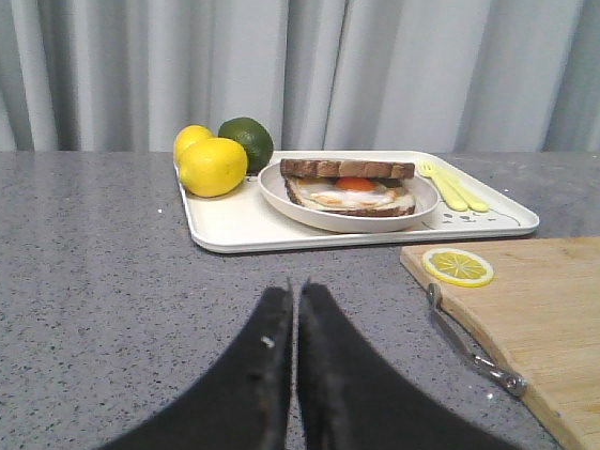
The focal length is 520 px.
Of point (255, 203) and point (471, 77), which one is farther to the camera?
point (471, 77)

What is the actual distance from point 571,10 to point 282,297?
0.888 metres

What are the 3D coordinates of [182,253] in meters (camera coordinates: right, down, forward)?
(-0.104, 0.025, 0.464)

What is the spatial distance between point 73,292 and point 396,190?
0.342 metres

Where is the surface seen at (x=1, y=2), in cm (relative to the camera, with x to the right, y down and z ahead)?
(-35.9, -26.7, 61.8)

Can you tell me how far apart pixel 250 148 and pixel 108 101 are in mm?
228

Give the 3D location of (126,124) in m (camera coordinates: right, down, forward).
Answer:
(-0.247, -0.143, 0.739)

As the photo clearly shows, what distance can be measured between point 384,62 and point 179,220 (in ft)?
1.477

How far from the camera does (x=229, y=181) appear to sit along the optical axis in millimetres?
567

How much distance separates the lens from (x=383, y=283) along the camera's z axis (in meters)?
0.448

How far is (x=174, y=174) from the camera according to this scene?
638 mm

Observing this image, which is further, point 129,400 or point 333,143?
point 333,143

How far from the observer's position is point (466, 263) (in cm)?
46.1

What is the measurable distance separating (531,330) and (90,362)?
0.298 metres

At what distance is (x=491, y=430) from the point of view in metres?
0.311

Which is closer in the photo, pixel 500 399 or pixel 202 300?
pixel 500 399

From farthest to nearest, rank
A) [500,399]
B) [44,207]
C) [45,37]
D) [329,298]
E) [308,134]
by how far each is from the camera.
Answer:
1. [308,134]
2. [45,37]
3. [44,207]
4. [500,399]
5. [329,298]

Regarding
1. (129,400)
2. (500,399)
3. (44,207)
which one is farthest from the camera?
(44,207)

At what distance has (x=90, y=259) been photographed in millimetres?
443

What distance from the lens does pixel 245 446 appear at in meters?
0.063

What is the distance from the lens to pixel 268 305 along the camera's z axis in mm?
111

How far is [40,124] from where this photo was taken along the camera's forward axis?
0.675m

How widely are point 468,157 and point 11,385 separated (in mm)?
692
